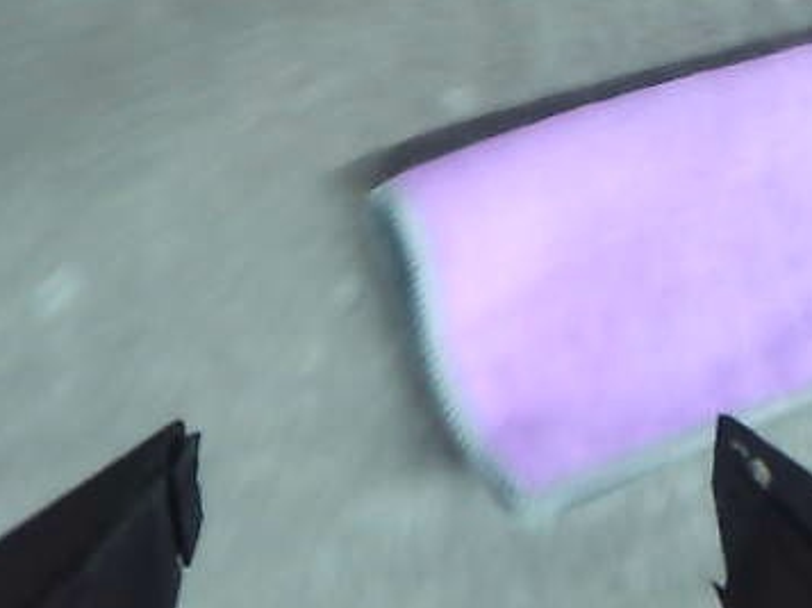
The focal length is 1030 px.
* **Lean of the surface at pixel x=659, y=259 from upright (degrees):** 83
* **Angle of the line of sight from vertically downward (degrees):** 19
